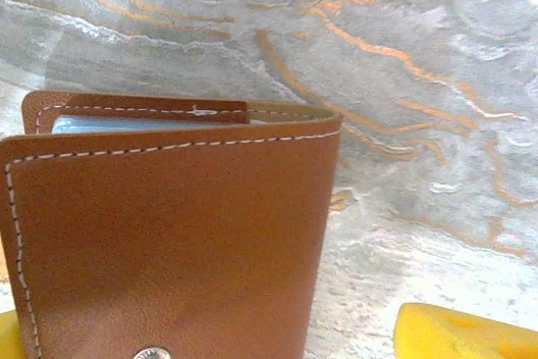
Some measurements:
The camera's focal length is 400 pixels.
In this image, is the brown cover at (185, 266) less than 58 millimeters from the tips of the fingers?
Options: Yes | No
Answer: Yes
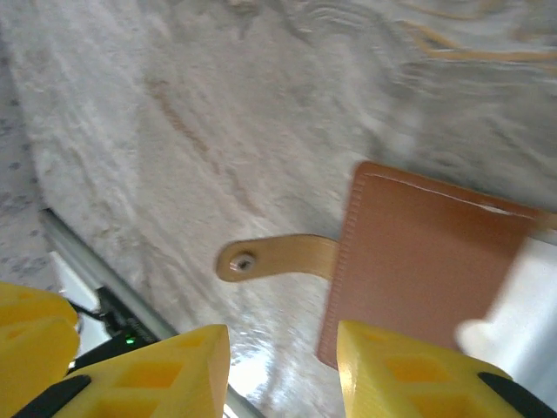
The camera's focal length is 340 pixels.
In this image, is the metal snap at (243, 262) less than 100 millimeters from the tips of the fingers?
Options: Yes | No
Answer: Yes
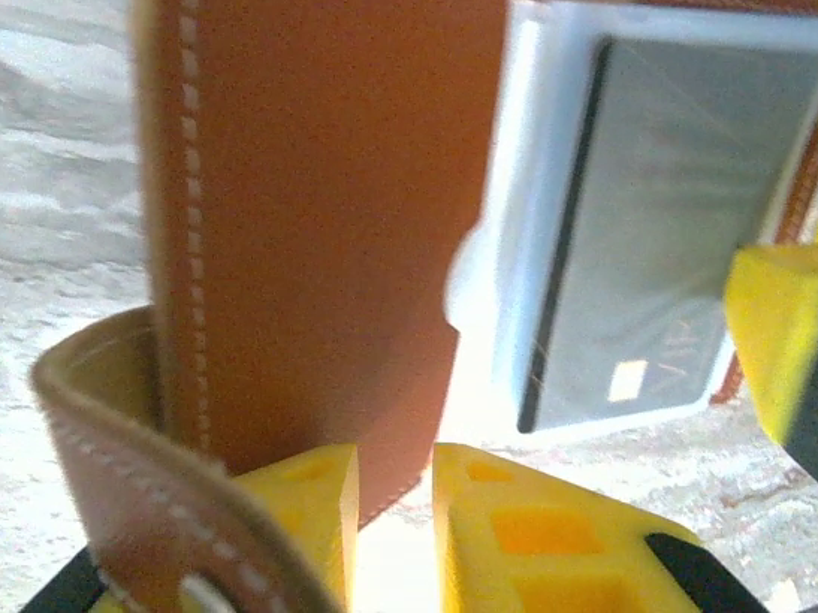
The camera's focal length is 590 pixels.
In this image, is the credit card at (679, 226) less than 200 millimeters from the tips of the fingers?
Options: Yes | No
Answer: Yes
